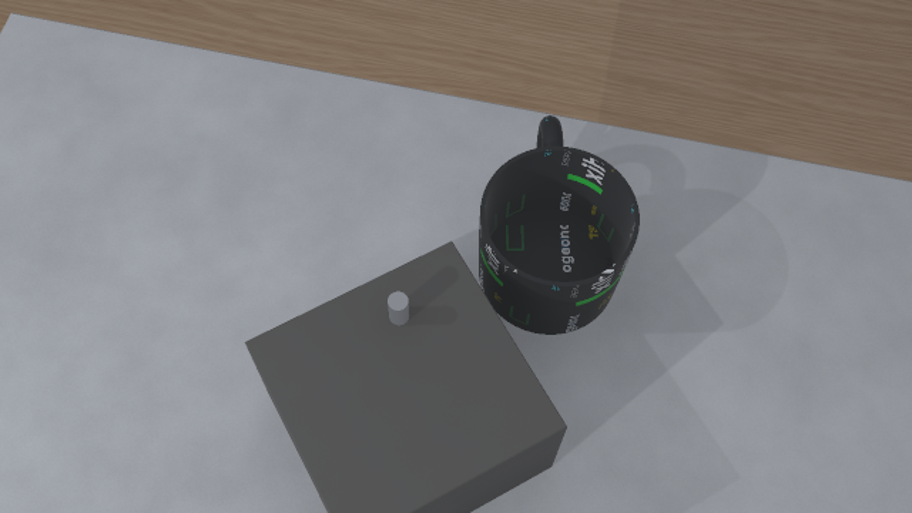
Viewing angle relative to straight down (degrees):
26°
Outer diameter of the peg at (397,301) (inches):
0.3 inches
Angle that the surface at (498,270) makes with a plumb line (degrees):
0°
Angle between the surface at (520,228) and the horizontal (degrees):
0°
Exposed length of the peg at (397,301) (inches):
0.6 inches
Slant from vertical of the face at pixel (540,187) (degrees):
2°
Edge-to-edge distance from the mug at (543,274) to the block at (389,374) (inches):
0.5 inches
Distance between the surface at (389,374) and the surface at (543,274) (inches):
4.5 inches
